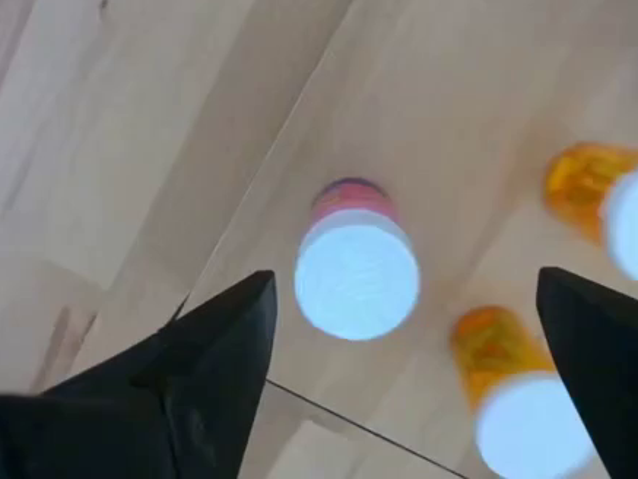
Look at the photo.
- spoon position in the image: no spoon in this image
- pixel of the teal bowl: teal bowl not visible
